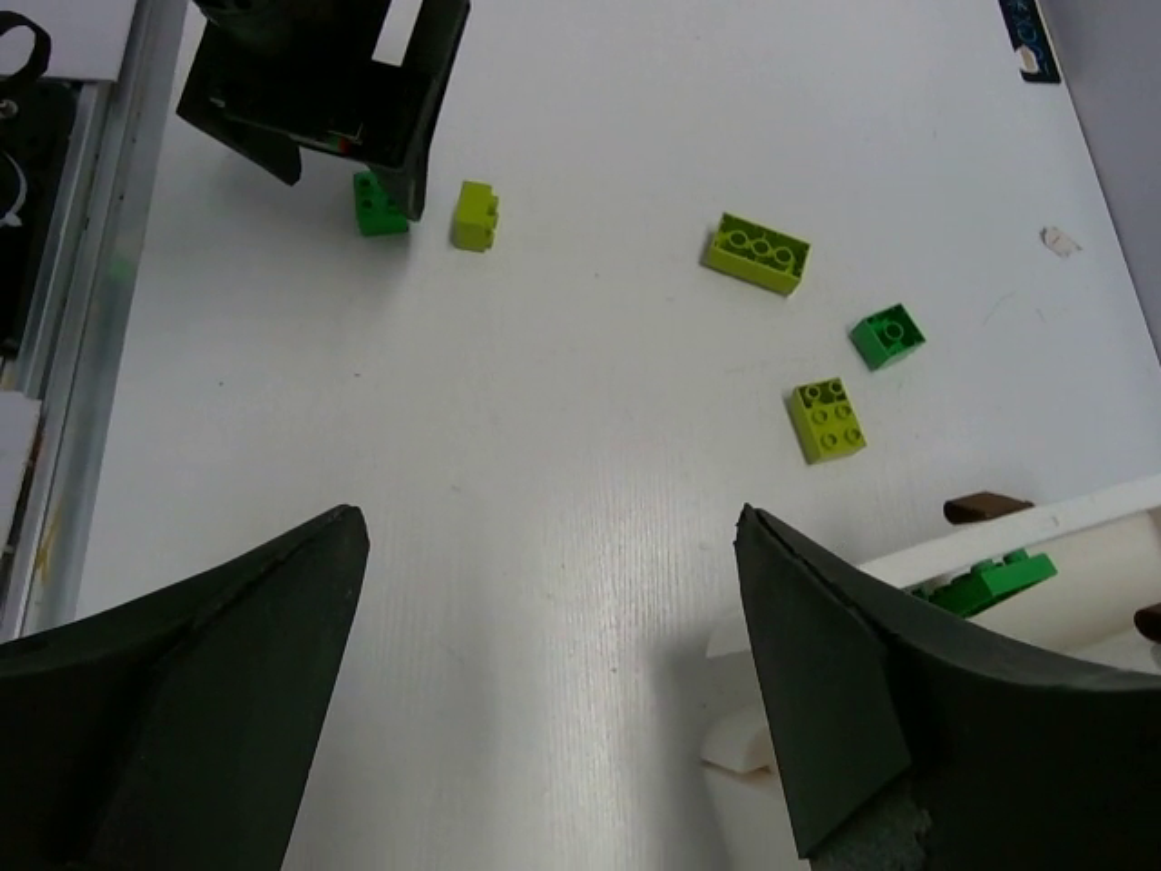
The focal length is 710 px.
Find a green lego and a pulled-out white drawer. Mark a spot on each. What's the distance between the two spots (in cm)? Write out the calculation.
Green lego: pixel (991, 581), depth ≈ 28.1 cm
Pulled-out white drawer: pixel (1089, 518), depth ≈ 29.1 cm
Gap across the image ≈ 5.3 cm
Depth gap = 29.1 − 28.1 = 1.0 cm
Straight-line distance = √(gap across the image² + depth gap²) = √(5.3² + 1.0²) = 5.4 cm
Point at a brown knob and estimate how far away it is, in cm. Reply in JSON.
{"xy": [987, 508], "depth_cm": 31.1}
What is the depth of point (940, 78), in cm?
57.2
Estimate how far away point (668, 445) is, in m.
0.446
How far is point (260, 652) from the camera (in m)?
0.101
